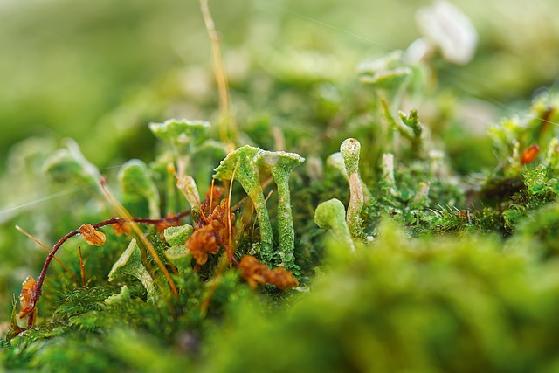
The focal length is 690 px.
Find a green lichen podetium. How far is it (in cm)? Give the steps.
Location: (252, 188)
Edge pixels: (236, 149), (272, 263)
Apparent span = sqrt((272 - 236)^2 + (263 - 149)^2) = 120 px
True span ≈ 1.4 cm
Depth = focal length * true span / apparent span = 690 * 1.4 / 120 = 8.0 cm
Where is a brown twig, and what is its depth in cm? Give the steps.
Location: (76, 232)
Edge pixels: (34, 290), (189, 211)
Apparent span = sqrt((189 - 34)^2 + (290 - 211)^2) = 174 px
True span ≈ 2.0 cm
Depth = focal length * true span / apparent span = 690 * 2.0 / 174 = 7.9 cm
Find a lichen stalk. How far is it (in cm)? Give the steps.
Location: (354, 187)
Edge pixels: (350, 138), (357, 238)
Apparent span = sqrt((357 - 350)^2 + (238 - 138)^2) = 100 px
True span ≈ 1.2 cm
Depth = focal length * true span / apparent span = 690 * 1.2 / 100 = 8.3 cm
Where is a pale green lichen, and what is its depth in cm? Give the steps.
Location: (284, 202)
Edge pixels: (279, 151), (288, 268)
Apparent span = sqrt((288 - 279)^2 + (268 - 151)^2) = 117 px
True span ≈ 1.4 cm
Depth = focal length * true span / apparent span = 690 * 1.4 / 117 = 8.3 cm
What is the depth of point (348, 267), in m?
0.064
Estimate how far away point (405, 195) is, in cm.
8.6
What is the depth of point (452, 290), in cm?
5.8
